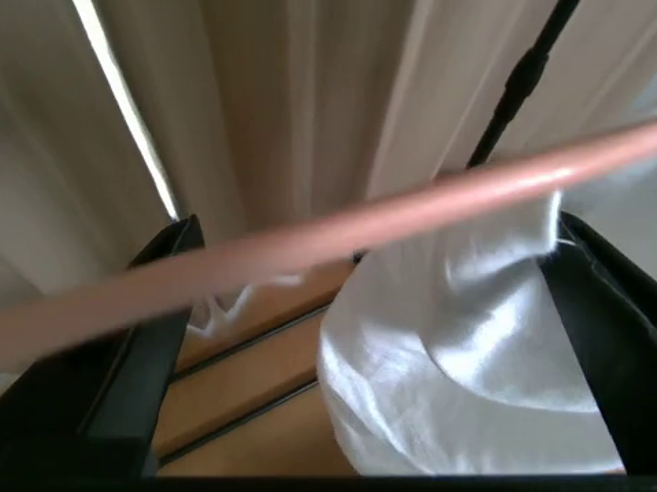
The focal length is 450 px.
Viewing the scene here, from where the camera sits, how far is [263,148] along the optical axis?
72.2cm

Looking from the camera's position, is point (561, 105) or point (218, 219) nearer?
point (218, 219)

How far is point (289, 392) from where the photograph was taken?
1.063m

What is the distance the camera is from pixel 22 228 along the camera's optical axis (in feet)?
2.011

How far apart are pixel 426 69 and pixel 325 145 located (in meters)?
0.210

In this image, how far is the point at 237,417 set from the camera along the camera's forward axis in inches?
40.55

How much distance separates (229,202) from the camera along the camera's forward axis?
810 millimetres

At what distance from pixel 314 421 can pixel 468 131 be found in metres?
0.752

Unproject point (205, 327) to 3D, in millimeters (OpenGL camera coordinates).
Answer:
(-312, -207, -1125)

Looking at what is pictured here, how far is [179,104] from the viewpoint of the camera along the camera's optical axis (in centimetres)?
56.6

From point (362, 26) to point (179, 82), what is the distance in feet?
0.827

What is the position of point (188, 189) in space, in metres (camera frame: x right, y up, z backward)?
(-0.223, 0.090, -0.704)

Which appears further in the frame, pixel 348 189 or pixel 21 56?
pixel 348 189

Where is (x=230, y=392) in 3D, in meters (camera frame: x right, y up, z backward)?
(-0.236, -0.353, -1.060)

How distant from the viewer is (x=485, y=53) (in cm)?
74.4

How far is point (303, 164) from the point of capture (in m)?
0.796

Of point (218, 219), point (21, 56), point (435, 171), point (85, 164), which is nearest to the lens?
point (21, 56)

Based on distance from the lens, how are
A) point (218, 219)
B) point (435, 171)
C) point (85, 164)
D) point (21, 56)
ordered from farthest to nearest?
point (435, 171)
point (218, 219)
point (85, 164)
point (21, 56)

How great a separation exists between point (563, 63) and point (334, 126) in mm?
536

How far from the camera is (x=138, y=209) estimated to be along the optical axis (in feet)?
2.294

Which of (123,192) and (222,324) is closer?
(123,192)

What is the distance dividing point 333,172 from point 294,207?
10.8 centimetres

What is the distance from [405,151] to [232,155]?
37.7 cm
